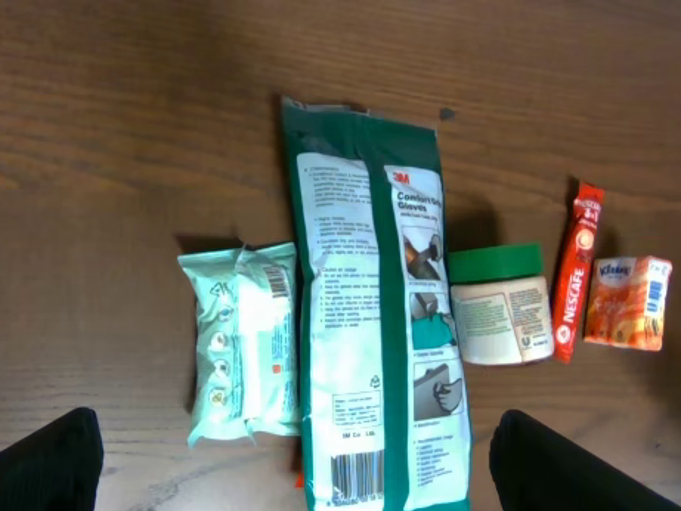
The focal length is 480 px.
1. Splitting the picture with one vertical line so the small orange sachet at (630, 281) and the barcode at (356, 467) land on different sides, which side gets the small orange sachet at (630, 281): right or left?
Right.
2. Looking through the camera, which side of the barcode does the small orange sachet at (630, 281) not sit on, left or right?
Left.
